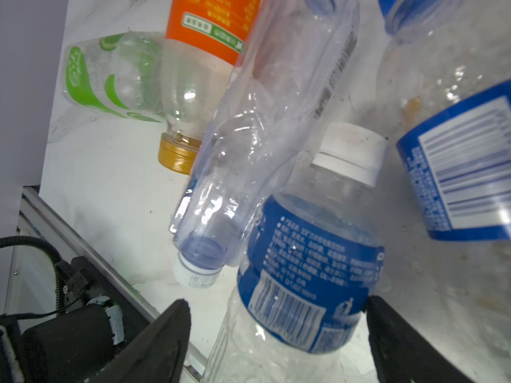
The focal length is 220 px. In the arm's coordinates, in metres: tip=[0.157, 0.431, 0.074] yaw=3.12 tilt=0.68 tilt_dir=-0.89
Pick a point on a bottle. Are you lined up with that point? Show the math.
Bottle: pixel (311, 265)
Spot straight below the gripper: (276, 309)
Error right in the image ≈ 0.018 m
Error up in the image ≈ 0.022 m
Image right, in the arm's axes = (cos(yaw), sin(yaw)) = (cos(3.12), sin(3.12)) = (-1.000, 0.022)
Image up, in the arm's axes = (-sin(yaw), cos(yaw)) = (-0.022, -1.000)
Move = error right * image right + error up * image up = 0.018 * (-1.000, 0.022) + 0.022 * (-0.022, -1.000) = (-0.018, -0.022) m
Goal = tip + move = (0.157, 0.431) + (-0.018, -0.022) = (0.139, 0.409) m
Distance to move = sqrt((-0.018)^2 + (-0.022)^2) = 0.028 m
Lined up (within 0.02 m)? 0.028 >= 0.02, so no
